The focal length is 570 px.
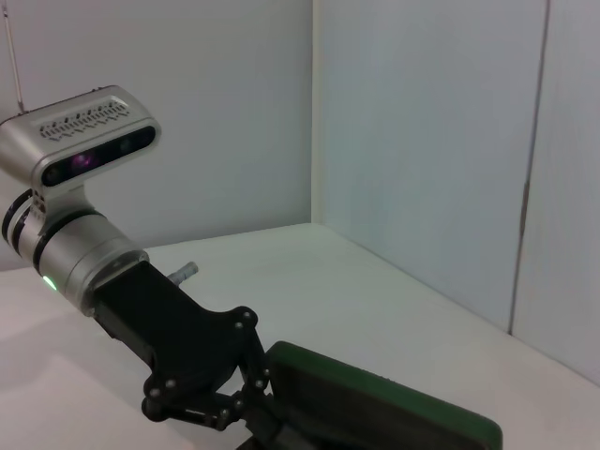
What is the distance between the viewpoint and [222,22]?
2.333 ft

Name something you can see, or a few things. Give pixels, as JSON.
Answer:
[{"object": "case", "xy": [384, 404]}]

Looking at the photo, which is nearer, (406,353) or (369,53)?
(406,353)

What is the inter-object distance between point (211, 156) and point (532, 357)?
1.531 ft

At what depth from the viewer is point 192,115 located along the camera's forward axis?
29.03 inches

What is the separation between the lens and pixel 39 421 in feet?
1.40

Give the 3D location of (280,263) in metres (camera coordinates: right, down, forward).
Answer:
(-0.032, 0.047, 0.713)

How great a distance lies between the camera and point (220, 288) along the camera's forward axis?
25.26 inches

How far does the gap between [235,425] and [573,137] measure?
34.3cm

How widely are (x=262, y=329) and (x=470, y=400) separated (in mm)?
203

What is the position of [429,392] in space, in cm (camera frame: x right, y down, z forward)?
(10.3, 13.8, 47.5)

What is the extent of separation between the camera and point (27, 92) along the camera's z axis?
2.130 feet

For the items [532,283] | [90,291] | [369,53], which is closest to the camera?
[90,291]

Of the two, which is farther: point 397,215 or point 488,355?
point 397,215

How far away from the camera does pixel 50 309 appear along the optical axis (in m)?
0.60

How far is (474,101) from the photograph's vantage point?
53.5 centimetres

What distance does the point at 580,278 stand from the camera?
1.556 ft

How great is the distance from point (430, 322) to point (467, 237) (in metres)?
0.10
